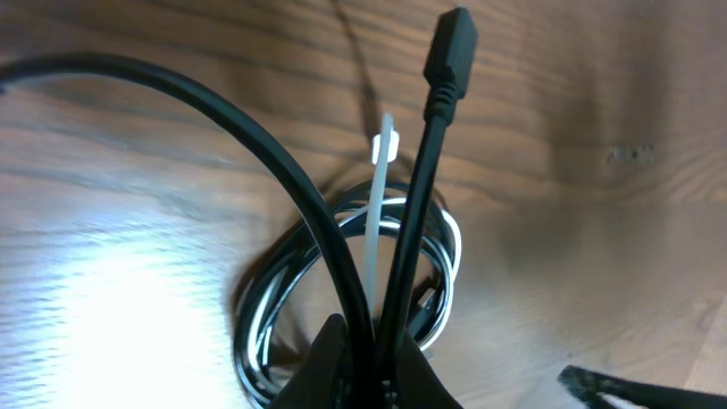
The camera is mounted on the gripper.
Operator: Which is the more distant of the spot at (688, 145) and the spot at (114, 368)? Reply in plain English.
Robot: Depth comparison of the spot at (688, 145) and the spot at (114, 368): the farther is the spot at (688, 145).
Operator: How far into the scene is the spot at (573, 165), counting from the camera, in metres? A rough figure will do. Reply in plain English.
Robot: Measured from the camera, the spot at (573, 165) is 0.27 metres away.
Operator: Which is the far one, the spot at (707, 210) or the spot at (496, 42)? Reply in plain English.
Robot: Checking the spot at (707, 210) against the spot at (496, 42), the farther from the camera turns out to be the spot at (707, 210).
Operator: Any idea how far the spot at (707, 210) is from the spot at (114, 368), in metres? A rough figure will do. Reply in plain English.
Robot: The estimated distance from the spot at (114, 368) to the spot at (707, 210) is 0.61 metres.
